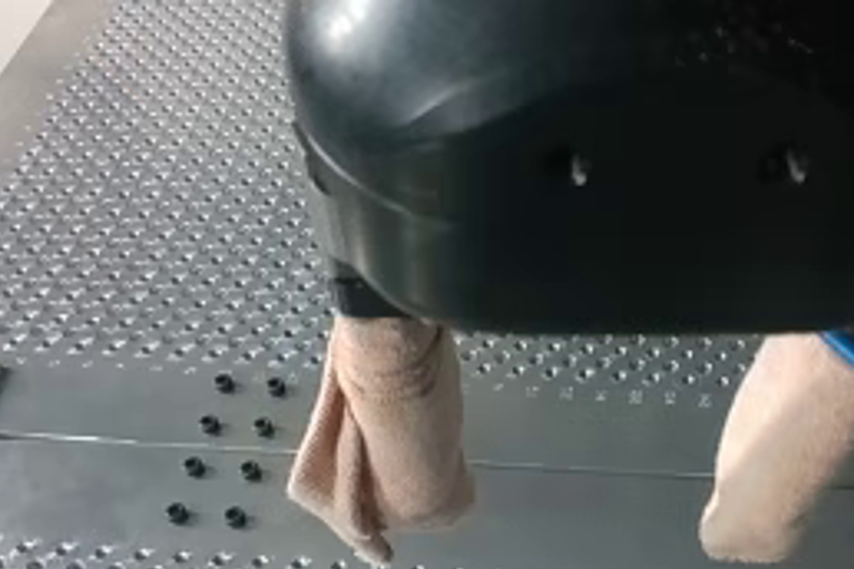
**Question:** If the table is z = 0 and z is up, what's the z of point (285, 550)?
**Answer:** around 0.0 cm

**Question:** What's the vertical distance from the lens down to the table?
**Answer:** around 44.1 cm

